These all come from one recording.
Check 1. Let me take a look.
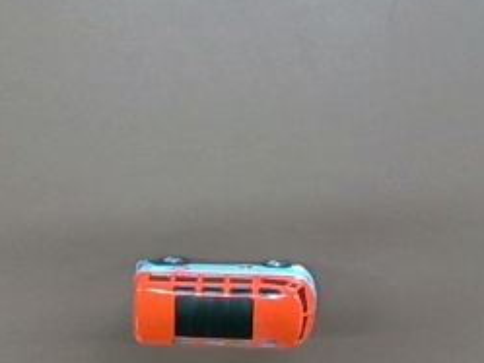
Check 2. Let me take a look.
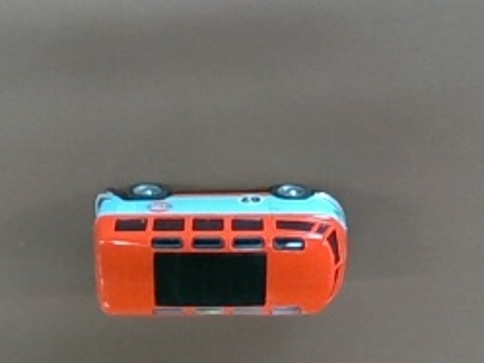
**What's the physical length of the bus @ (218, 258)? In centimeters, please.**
It comes to about 11.8 centimetres.

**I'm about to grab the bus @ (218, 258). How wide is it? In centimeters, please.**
I'd estimate 6.0 centimetres.

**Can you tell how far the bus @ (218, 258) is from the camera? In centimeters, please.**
Its depth is about 34.0 centimetres.

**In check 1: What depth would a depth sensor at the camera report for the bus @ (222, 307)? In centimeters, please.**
Estimated at 48.1 centimetres.

